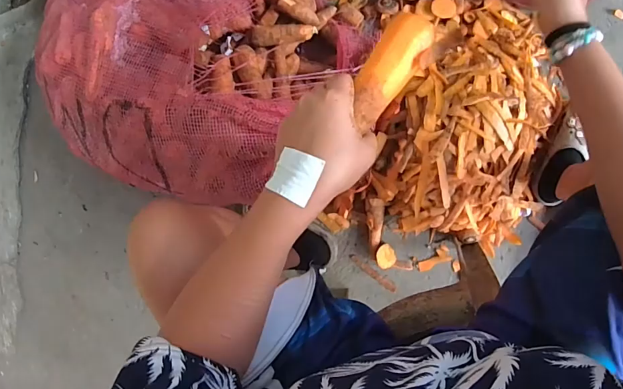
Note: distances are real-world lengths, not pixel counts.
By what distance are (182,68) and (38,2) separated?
2.698ft

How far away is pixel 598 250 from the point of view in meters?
0.311

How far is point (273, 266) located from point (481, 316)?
25.1cm

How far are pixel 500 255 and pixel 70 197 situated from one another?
3.542 feet

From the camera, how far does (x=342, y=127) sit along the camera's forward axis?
1.021 ft

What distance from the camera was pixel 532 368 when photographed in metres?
0.212

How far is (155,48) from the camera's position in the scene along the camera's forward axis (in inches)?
24.43

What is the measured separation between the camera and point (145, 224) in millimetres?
369

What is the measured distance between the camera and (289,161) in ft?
1.025

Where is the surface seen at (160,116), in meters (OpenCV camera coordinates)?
(-0.243, -0.119, 0.617)

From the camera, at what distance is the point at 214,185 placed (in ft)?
2.286

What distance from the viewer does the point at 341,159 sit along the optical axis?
0.310m

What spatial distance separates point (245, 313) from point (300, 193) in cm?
10.4

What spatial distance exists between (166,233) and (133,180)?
16.53 inches

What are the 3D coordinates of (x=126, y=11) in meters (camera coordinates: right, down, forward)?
(-0.340, -0.313, 0.629)

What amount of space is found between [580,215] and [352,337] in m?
0.262

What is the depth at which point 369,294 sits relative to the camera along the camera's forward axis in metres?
0.818

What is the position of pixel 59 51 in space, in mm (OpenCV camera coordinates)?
(-465, -241, 611)
